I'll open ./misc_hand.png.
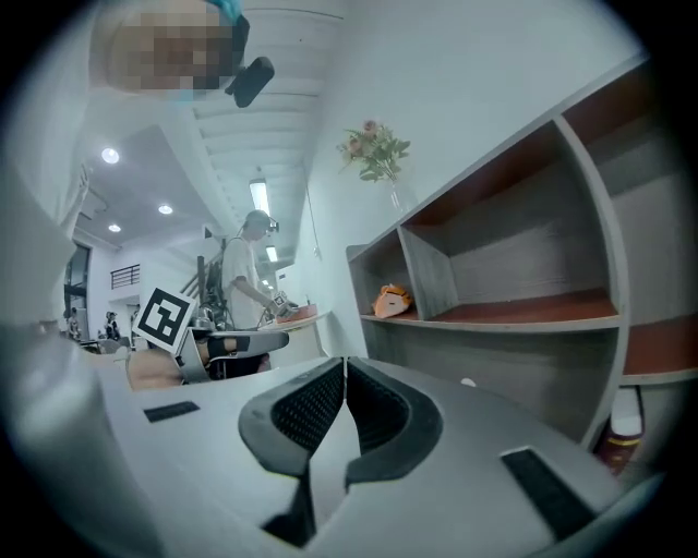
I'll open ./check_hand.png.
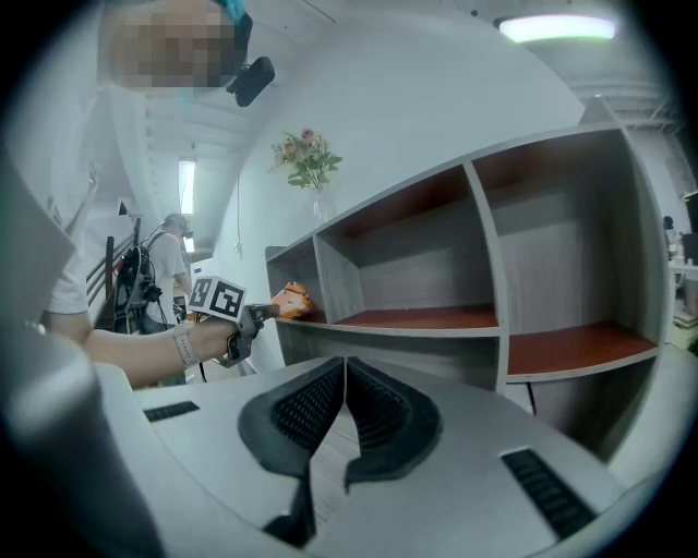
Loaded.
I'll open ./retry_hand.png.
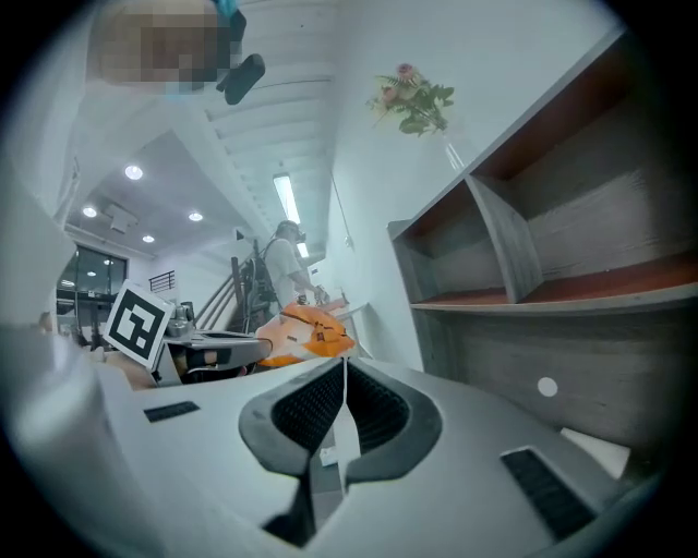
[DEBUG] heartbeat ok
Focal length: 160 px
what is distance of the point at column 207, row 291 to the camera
Somewhere near 282.7 cm.

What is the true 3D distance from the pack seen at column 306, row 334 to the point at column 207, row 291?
Roughly 390.7 cm.

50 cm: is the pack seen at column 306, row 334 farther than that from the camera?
no

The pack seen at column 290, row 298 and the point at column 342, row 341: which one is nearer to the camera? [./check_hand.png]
Pretty sure it's the pack seen at column 290, row 298.

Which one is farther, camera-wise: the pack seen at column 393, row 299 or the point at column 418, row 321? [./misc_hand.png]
Probably the pack seen at column 393, row 299.

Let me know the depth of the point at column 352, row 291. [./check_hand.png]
About 41.9 cm.

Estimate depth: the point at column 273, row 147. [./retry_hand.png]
151.0 cm, roughly.

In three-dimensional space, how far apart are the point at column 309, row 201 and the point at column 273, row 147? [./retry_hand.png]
Best guess: 127.8 cm.

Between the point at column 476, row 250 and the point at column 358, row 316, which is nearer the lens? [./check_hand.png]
The point at column 476, row 250 is in front.

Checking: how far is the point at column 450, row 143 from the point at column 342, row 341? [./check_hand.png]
approx 60.7 cm

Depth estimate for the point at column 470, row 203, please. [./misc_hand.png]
26.1 cm, roughly.

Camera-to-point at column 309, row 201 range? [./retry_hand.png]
Its depth is about 276.7 cm.

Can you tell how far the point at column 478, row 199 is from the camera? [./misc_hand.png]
I'd say 25.0 cm.

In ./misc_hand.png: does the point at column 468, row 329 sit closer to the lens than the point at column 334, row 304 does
yes

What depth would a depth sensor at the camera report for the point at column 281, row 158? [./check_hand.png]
It's 36.5 cm away.

